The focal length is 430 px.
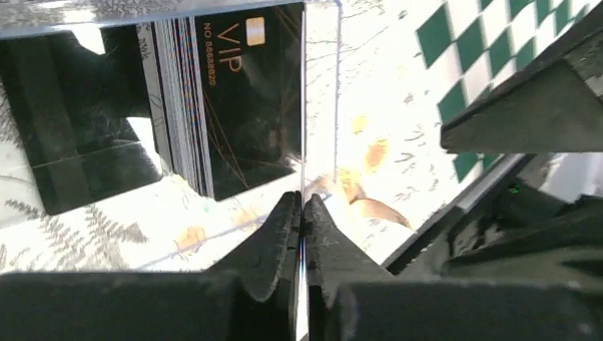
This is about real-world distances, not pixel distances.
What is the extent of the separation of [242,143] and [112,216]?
0.079 m

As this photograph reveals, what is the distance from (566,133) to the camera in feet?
0.524

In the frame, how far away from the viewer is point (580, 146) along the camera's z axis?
0.163 meters

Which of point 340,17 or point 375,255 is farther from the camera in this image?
point 375,255

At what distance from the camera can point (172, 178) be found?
0.228 m

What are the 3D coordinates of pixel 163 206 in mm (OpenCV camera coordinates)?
(-73, 19, 232)

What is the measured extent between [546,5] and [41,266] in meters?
0.461

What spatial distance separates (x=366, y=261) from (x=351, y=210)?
0.249m

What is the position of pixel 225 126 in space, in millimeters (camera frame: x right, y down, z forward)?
(-33, -19, 186)

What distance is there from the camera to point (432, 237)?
1.449ft

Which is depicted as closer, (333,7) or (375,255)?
(333,7)

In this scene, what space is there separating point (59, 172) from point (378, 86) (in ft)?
0.669

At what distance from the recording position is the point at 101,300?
33 millimetres

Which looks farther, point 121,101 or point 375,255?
point 375,255

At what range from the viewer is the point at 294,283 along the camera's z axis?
84 mm

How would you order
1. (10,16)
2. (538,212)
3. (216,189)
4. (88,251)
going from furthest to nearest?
(538,212) → (88,251) → (216,189) → (10,16)

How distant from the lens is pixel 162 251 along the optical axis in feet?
0.797

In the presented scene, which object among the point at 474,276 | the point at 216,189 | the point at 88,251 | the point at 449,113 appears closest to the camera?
the point at 474,276

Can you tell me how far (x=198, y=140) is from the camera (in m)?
0.184

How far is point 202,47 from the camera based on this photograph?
165mm

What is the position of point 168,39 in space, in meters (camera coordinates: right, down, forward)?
(-0.053, -0.052, 0.169)

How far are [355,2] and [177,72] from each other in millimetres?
134

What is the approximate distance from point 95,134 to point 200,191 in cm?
5.4
